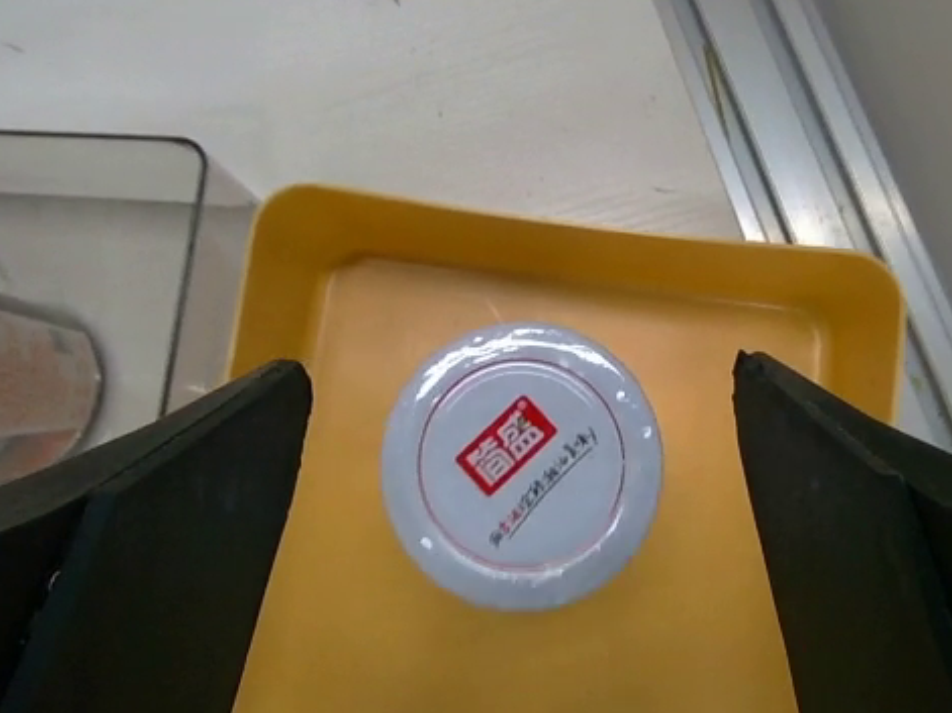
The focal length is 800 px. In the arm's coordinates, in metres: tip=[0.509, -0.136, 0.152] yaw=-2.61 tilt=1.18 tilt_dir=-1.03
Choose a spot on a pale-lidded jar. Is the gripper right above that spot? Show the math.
Pale-lidded jar: pixel (522, 465)
Going straight down, the gripper lands at: (528, 393)
Offset right in the picture ≈ -0.002 m
Offset up in the picture ≈ -0.015 m
Picture right, in the arm's axes = (cos(yaw), sin(yaw)) = (cos(-2.61), sin(-2.61)) = (-0.862, -0.507)
Picture up, in the arm's axes = (-sin(yaw), cos(yaw)) = (0.507, -0.862)
Move = offset right × picture right + offset up × picture up = -0.002 × (-0.862, -0.507) + (-0.015) × (0.507, -0.862) = (-0.006, 0.014) m
New position = tip + move = (0.509, -0.136) + (-0.006, 0.014) = (0.503, -0.122) m
Distance to move = √((-0.006)² + 0.014²) = 0.015 m
Lined up (within 0.02 m)? 0.015 < 0.02, so yes
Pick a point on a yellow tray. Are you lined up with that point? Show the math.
Yellow tray: pixel (564, 269)
Going straight down, the gripper lands at: (528, 393)
Offset right in the picture ≈ 0.007 m
Offset up in the picture ≈ 0.053 m
Picture right, in the arm's axes = (cos(yaw), sin(yaw)) = (cos(-2.61), sin(-2.61)) = (-0.862, -0.507)
Picture up, in the arm's axes = (-sin(yaw), cos(yaw)) = (0.507, -0.862)
Move = offset right × picture right + offset up × picture up = 0.007 × (-0.862, -0.507) + 0.053 × (0.507, -0.862) = (0.021, -0.049) m
New position = tip + move = (0.509, -0.136) + (0.021, -0.049) = (0.530, -0.185) m
Distance to move = √(0.021² + (-0.049)²) = 0.053 m
Lined up (within 0.02 m)? 0.053 ≥ 0.02, so no
